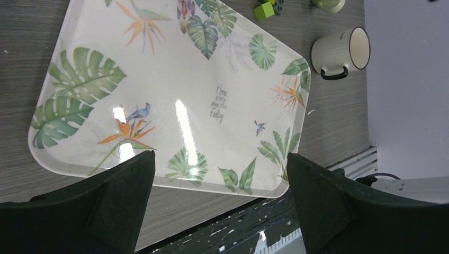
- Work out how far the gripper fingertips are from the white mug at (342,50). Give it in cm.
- 44 centimeters
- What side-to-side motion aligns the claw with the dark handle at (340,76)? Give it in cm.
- right by 24 centimeters
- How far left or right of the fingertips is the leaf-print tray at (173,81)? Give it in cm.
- left by 7 centimeters
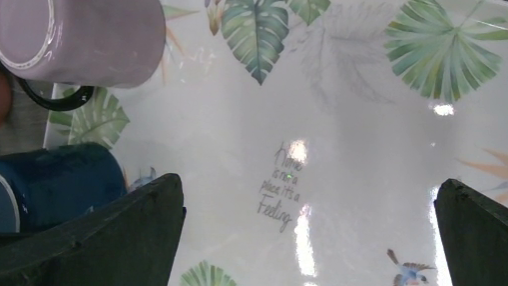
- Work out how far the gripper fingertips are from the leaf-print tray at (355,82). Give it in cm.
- 15 centimeters
